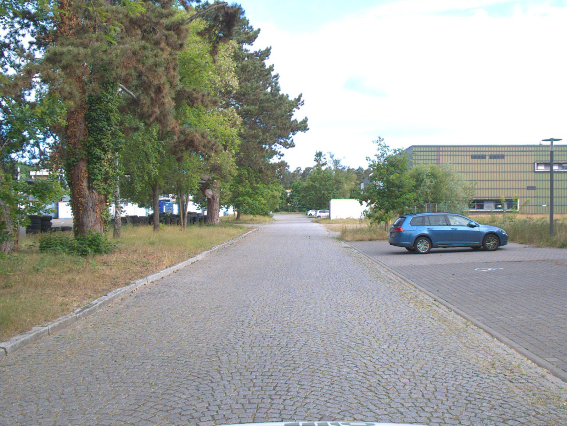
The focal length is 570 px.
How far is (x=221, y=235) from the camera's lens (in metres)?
31.1

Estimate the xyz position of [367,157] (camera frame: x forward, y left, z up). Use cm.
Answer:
(3327, -490, 308)

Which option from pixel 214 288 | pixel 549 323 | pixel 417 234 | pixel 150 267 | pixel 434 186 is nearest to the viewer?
pixel 549 323

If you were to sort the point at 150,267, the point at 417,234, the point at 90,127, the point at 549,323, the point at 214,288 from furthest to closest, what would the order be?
the point at 417,234 > the point at 90,127 > the point at 150,267 > the point at 214,288 > the point at 549,323

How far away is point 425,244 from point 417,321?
1367 centimetres

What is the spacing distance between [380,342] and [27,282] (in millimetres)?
7319

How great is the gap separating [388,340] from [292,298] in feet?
11.3

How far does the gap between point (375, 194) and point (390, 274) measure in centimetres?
1722

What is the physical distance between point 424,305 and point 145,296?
5.15 metres

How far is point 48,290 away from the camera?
1051cm

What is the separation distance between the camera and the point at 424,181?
68.5 m

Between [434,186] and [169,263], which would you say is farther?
[434,186]

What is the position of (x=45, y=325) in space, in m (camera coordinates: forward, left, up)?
(7.86, 3.22, -1.45)

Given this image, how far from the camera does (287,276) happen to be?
13850mm

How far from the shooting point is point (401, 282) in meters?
13.6

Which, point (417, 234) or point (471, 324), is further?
point (417, 234)

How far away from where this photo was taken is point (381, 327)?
776cm

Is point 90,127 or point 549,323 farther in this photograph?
point 90,127

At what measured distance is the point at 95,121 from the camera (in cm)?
1592

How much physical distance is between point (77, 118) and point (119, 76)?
15.6 ft

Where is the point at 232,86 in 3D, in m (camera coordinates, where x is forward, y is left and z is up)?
(32.54, 2.90, 6.86)

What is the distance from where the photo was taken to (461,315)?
30.5ft

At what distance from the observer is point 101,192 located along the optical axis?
16.0 meters
